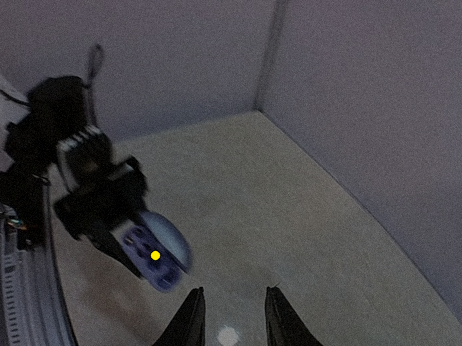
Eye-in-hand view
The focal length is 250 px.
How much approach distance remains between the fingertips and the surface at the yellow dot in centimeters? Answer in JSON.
{"estimate_cm": 7.6}
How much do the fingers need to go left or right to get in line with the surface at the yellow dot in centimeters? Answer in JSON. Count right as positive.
{"right_cm": -6.2}
